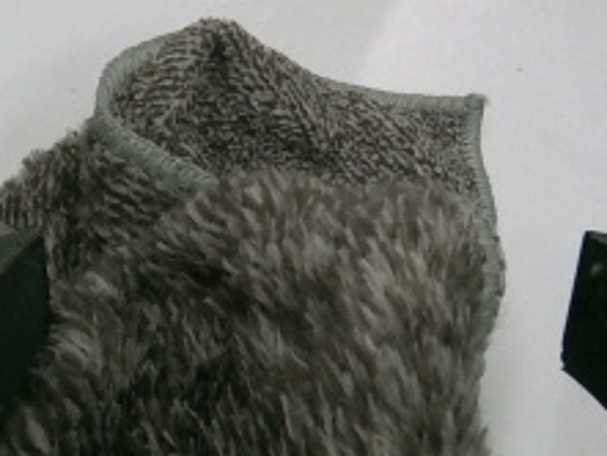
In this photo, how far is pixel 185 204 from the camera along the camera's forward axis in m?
0.129

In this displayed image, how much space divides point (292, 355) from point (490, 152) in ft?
0.319

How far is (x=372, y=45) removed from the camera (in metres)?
0.187

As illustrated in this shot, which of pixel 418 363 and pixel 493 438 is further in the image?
pixel 493 438

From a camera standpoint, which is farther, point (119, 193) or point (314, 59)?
point (314, 59)

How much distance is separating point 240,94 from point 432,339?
72 millimetres

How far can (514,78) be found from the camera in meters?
0.195

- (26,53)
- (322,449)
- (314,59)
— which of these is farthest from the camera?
(314,59)

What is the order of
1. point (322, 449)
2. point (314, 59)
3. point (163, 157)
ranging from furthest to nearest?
point (314, 59), point (163, 157), point (322, 449)

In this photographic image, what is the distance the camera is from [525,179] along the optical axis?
177mm

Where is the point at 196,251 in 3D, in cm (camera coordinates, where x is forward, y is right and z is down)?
(12.7, -2.3, 0.5)

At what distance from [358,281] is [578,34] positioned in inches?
5.85

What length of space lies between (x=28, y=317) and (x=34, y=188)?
0.039 m

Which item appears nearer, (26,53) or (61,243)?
(61,243)

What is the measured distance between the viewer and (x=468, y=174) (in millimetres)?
163

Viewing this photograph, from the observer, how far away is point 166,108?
0.410ft

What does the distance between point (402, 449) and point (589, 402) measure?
0.234ft

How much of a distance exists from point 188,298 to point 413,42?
0.117 meters

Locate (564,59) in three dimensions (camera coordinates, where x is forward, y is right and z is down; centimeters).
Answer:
(20.3, 8.6, -5.6)

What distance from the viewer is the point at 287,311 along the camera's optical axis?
118 mm

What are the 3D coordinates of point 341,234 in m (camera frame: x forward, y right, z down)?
(0.120, 0.007, 0.001)

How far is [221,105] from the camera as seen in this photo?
0.139 metres

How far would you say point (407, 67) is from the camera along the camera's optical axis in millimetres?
187
